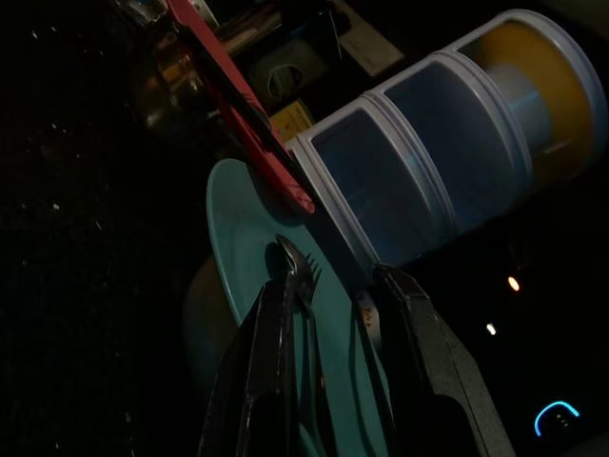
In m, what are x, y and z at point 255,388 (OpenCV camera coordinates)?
(-0.009, 0.030, 0.070)

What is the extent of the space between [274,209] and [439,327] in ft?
0.668

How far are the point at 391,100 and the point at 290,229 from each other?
340 mm

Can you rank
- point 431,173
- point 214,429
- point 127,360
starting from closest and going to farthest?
point 214,429 < point 127,360 < point 431,173

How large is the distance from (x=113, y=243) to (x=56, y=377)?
0.084 meters

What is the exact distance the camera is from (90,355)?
144 mm

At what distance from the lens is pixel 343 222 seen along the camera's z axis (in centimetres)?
46.1

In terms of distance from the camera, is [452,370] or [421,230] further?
[421,230]

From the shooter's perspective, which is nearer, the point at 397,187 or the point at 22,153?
the point at 22,153

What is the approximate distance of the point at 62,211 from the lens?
17.8 cm

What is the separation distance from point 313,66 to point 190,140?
1.842 feet

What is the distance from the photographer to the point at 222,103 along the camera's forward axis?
0.251m

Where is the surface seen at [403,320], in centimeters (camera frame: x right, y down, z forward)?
(2.1, 2.1, 8.2)

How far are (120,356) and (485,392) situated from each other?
0.141m

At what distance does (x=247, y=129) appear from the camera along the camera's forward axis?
0.259 meters

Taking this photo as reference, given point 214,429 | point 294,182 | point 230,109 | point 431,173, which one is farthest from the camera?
point 431,173

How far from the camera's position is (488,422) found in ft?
0.205

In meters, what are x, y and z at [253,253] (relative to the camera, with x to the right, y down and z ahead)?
(-0.026, 0.016, 0.195)

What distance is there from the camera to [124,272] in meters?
0.192

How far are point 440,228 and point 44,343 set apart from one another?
0.446 m

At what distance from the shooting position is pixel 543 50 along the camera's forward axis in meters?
0.515

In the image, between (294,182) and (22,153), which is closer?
(22,153)

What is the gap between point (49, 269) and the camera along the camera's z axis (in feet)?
0.497
